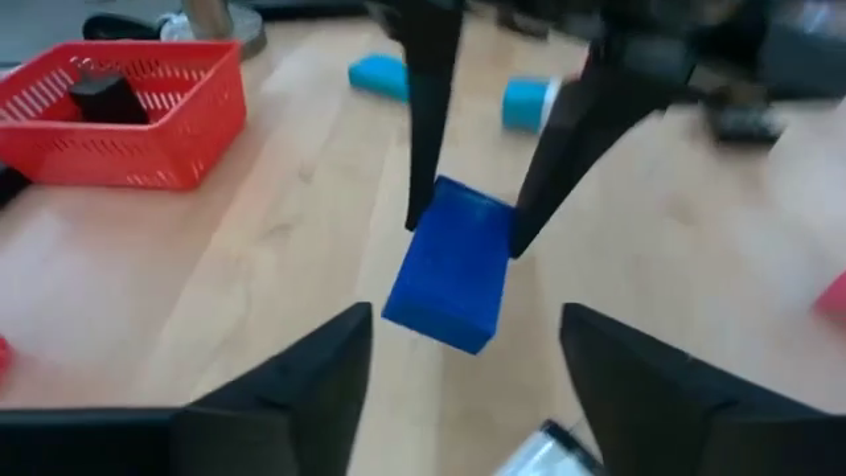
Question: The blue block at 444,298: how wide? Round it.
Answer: 3 centimetres.

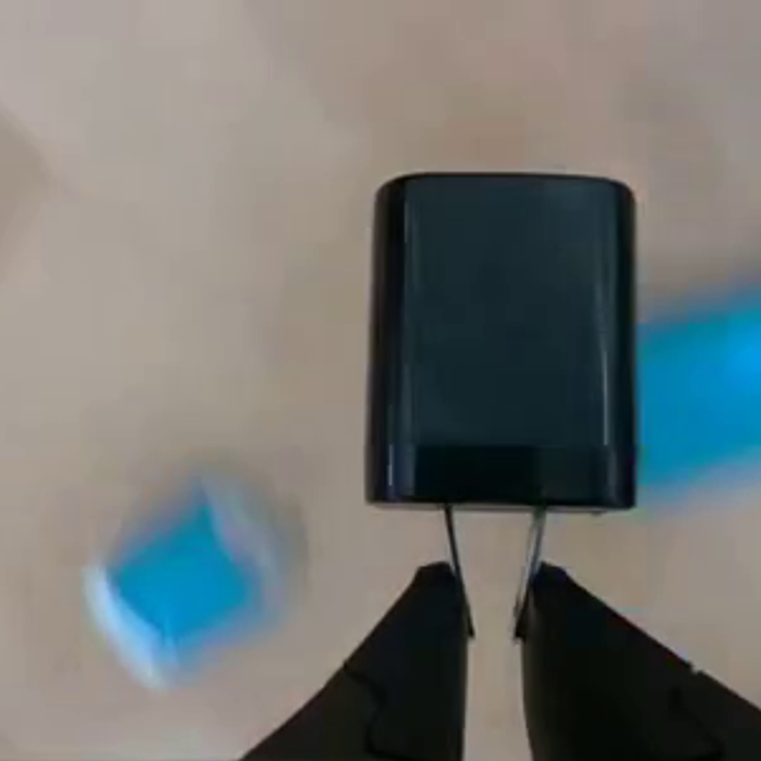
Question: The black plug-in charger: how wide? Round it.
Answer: 3 centimetres.

